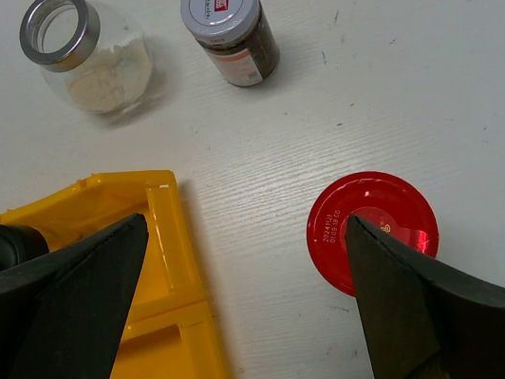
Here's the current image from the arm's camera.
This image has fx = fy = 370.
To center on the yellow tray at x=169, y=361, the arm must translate left.
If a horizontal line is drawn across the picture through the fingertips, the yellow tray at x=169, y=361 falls below it.
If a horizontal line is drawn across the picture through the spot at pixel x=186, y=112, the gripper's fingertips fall below it.
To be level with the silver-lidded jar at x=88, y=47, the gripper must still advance 0.198 meters.
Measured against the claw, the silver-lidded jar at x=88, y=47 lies left.
